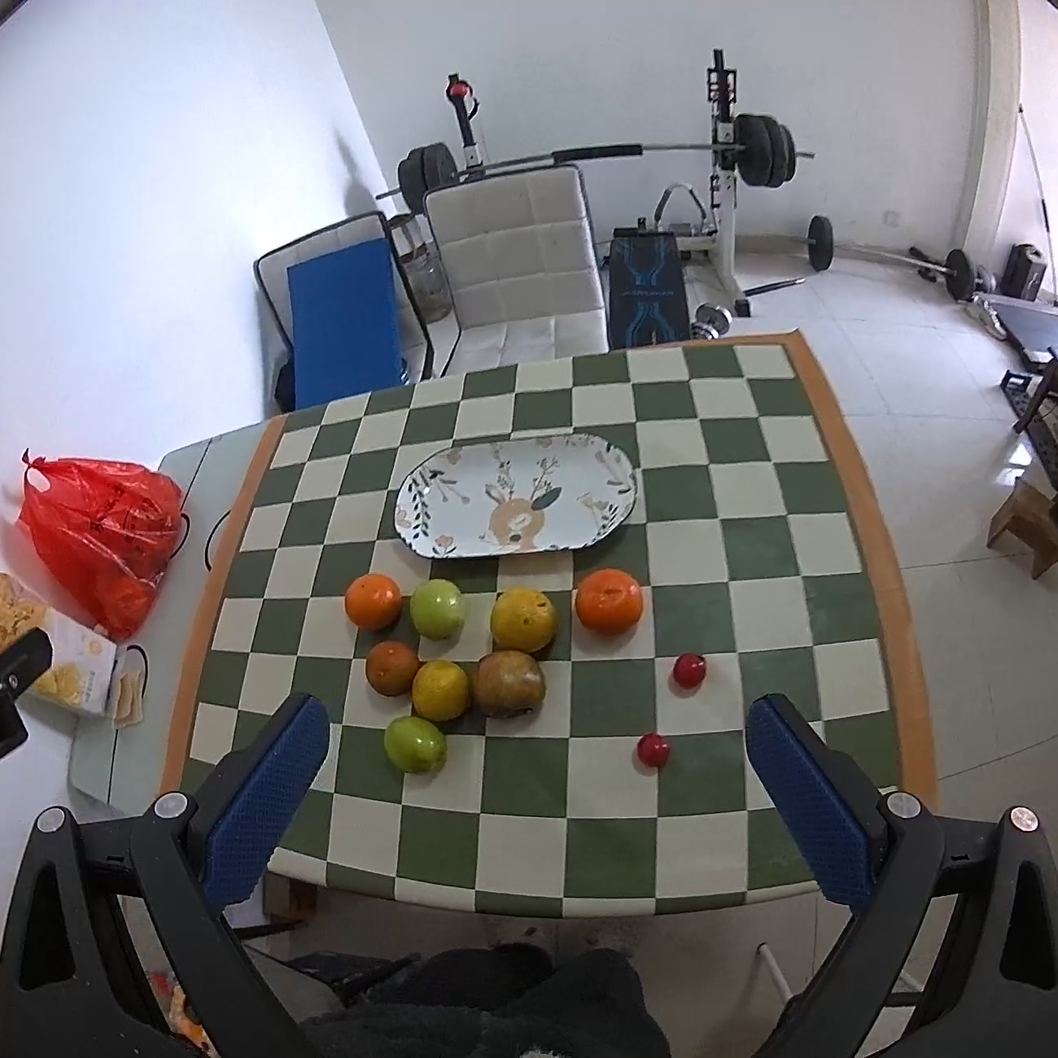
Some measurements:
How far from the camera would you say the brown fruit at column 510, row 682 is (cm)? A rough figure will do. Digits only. 42
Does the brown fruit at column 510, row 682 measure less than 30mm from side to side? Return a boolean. False
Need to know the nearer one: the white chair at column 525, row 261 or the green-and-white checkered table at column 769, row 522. green-and-white checkered table
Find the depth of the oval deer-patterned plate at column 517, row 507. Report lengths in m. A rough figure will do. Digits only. 0.57
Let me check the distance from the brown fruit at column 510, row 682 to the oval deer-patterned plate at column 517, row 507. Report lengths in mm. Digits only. 217
